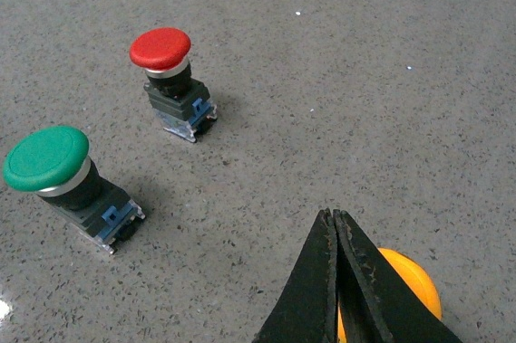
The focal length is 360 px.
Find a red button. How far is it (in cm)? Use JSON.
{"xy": [160, 49], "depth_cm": 22.0}
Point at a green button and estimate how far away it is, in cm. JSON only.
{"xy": [47, 157], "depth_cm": 17.0}
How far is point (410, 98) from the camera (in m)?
0.291
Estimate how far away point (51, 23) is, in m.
0.386
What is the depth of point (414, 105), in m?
0.286
